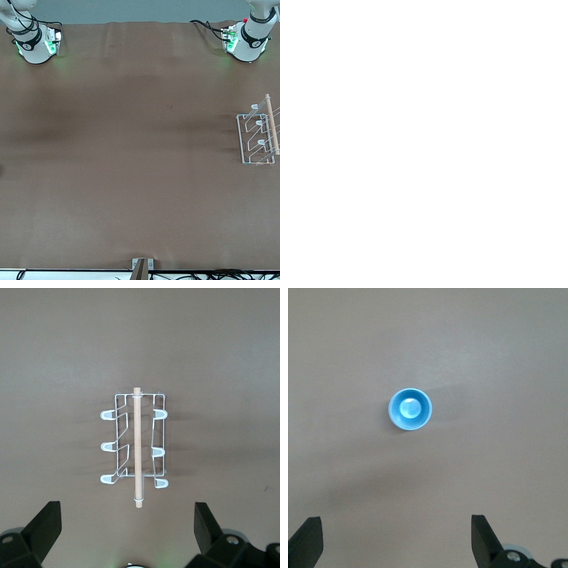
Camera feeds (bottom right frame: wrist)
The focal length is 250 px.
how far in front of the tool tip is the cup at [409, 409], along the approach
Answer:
421 mm
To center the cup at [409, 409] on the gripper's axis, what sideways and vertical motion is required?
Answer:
6 mm to the right and 53 mm up
